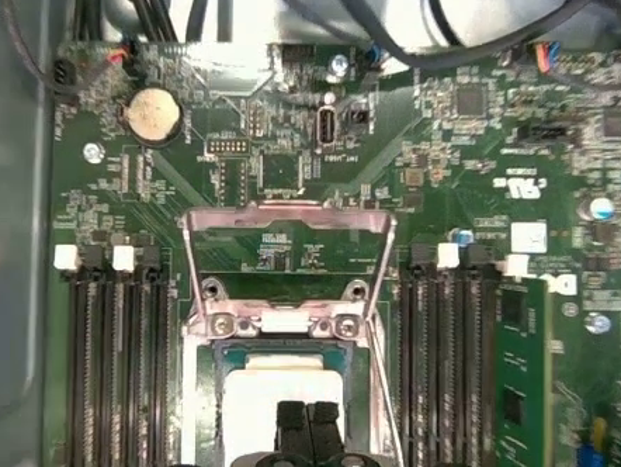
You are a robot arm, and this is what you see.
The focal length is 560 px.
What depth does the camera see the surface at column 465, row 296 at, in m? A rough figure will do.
0.21 meters
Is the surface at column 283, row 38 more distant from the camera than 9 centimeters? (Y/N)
Y
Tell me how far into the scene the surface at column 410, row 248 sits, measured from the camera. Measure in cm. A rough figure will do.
21 centimeters
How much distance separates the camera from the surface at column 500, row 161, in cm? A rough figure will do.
22 centimeters
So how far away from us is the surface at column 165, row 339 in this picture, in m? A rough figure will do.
0.21 meters
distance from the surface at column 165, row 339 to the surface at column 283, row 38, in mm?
129 millimeters
